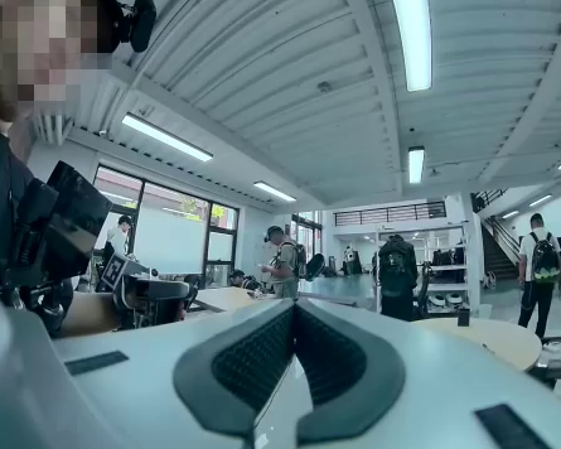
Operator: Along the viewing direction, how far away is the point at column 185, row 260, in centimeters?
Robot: about 406.8 cm
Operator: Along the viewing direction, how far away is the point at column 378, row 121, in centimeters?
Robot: about 190.6 cm
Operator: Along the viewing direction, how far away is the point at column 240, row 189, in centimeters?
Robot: about 471.0 cm
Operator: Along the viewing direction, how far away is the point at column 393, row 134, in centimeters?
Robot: about 182.7 cm
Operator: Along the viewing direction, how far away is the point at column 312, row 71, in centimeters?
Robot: about 137.5 cm
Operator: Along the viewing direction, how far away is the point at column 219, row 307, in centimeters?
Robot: about 190.9 cm
